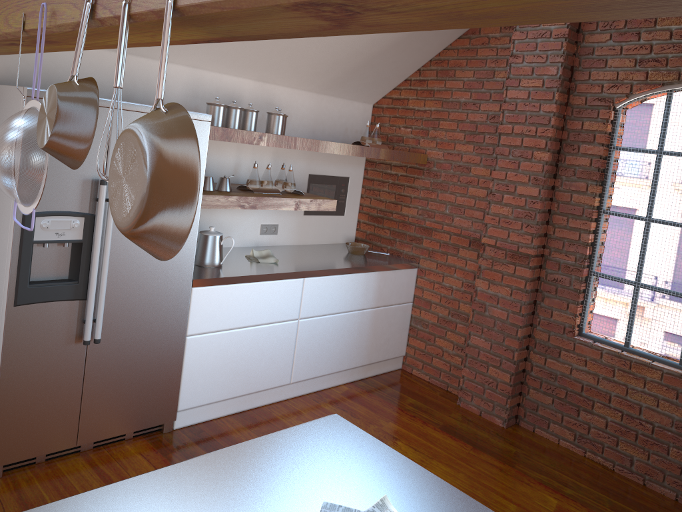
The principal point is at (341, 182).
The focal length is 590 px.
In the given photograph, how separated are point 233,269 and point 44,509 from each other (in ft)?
7.85

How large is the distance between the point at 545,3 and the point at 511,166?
3.44 meters

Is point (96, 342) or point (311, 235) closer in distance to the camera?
point (96, 342)

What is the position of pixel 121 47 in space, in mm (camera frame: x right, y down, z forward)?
(-398, -245, 1062)

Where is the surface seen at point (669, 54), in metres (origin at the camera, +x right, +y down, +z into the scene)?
(1.89, -0.74, 3.38)

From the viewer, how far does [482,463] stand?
3370 millimetres

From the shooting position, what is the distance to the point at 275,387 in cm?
374

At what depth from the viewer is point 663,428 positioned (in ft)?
10.9

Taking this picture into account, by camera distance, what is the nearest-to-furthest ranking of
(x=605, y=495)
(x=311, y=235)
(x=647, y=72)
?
(x=605, y=495), (x=647, y=72), (x=311, y=235)

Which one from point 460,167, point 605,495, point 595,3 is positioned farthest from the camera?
point 460,167

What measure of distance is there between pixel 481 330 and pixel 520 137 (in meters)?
1.33

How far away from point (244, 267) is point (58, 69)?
156cm

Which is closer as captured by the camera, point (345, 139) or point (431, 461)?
point (431, 461)

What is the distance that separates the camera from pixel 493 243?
398 centimetres

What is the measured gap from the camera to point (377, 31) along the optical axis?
85 centimetres

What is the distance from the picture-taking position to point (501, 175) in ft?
13.0

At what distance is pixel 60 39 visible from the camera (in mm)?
1506

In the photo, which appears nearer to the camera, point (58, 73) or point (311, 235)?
point (58, 73)

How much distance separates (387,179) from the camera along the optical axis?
4.86 m

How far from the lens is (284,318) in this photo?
3.70 m

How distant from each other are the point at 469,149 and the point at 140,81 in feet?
7.60

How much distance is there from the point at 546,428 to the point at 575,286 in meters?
0.95

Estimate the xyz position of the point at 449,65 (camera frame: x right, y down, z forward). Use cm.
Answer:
(83, -89, 447)
